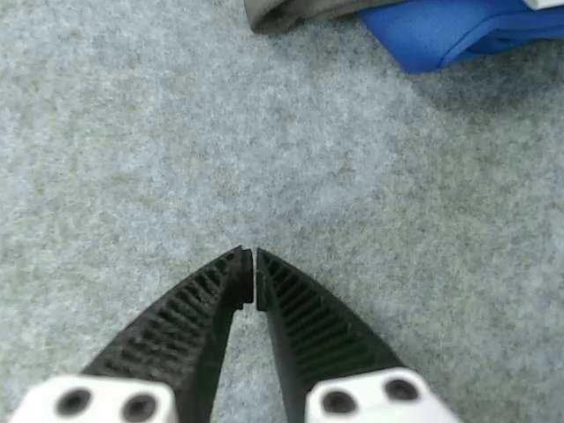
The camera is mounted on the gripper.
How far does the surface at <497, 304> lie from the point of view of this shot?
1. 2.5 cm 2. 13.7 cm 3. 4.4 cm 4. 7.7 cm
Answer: 2
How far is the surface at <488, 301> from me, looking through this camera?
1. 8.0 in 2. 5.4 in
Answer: 2
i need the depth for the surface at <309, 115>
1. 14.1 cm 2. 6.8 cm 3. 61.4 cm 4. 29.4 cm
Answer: 1
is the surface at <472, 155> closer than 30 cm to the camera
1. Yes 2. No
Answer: 1
